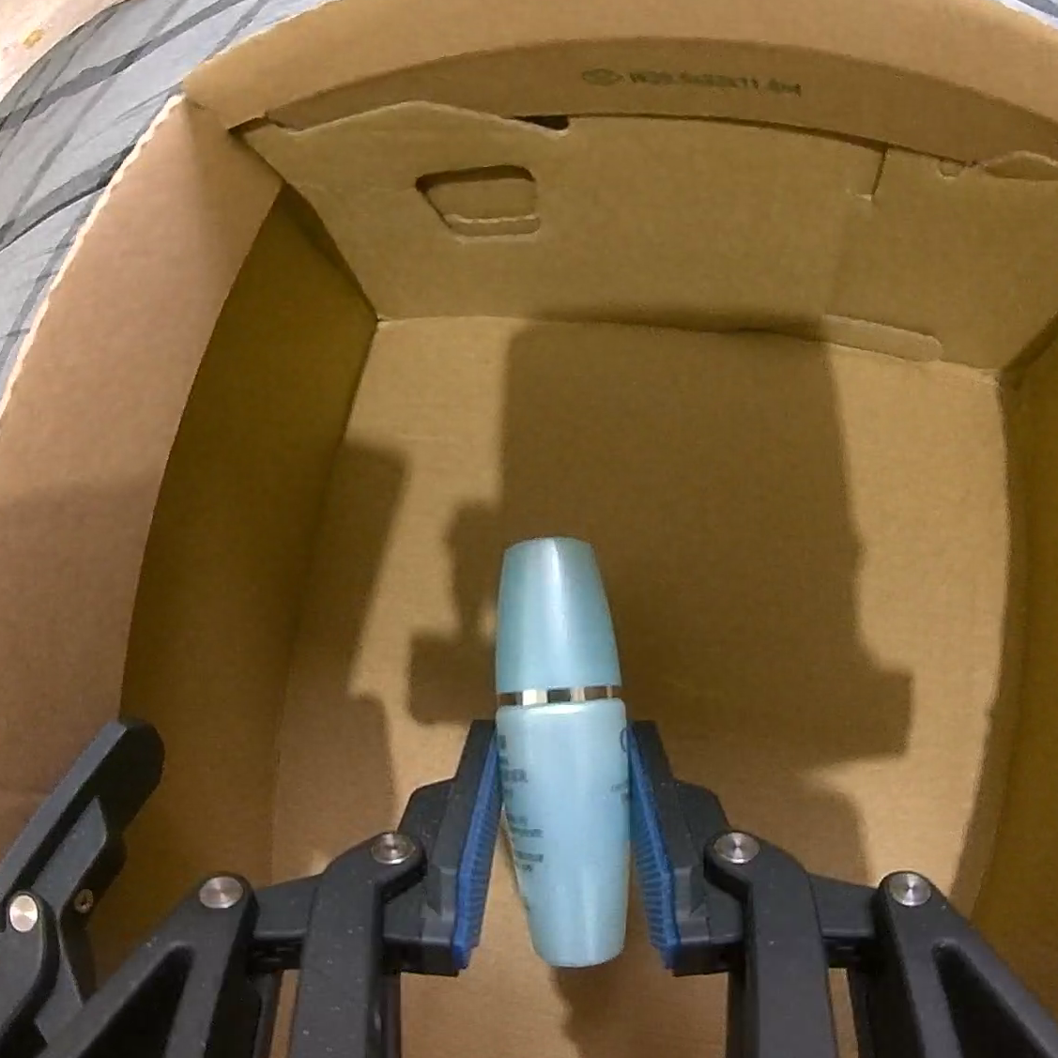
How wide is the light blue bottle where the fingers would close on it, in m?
About 0.023 metres.
